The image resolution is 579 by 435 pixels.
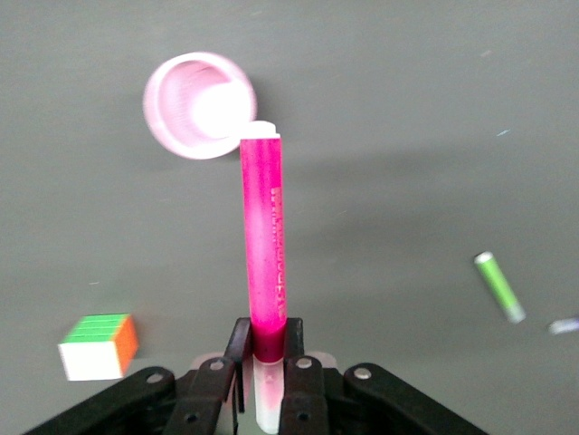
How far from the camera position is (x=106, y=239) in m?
0.450

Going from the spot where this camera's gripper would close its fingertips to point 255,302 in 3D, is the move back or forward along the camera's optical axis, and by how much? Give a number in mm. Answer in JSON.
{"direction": "back", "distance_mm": 22}

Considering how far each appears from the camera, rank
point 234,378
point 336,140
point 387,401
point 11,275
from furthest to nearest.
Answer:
point 11,275, point 336,140, point 234,378, point 387,401

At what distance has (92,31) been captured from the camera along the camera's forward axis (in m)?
0.370

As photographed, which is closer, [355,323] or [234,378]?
[234,378]

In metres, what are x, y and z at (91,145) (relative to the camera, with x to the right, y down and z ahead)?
(-0.236, -0.089, 0.409)

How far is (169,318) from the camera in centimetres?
49.6

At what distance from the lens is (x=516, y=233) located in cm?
47.9

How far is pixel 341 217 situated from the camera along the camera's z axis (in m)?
0.457

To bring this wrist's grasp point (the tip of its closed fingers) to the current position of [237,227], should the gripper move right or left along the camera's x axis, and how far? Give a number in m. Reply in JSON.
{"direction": "left", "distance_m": 0.061}

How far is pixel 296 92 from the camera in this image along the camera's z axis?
0.402 m

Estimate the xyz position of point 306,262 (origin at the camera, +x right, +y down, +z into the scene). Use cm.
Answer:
(1.9, 5.5, 47.6)

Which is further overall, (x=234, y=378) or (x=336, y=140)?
(x=336, y=140)

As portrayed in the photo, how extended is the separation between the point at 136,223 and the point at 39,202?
0.117m

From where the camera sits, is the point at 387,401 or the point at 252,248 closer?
the point at 387,401

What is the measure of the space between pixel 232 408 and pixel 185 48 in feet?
1.239

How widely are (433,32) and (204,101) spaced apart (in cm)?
26.8

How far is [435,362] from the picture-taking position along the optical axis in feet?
1.803

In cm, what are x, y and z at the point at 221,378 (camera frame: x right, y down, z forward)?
(-2.3, 5.0, 11.1)

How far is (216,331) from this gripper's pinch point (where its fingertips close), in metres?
0.370

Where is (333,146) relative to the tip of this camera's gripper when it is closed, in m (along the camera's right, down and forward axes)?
(0.060, -0.153, 0.261)

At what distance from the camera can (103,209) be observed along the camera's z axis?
43.6 centimetres

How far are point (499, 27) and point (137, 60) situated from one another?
1.325 feet

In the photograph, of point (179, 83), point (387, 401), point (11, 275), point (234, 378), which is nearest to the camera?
point (387, 401)

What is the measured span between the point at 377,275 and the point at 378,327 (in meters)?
0.088

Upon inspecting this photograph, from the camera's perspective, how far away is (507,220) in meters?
0.471

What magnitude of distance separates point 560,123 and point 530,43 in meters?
0.107
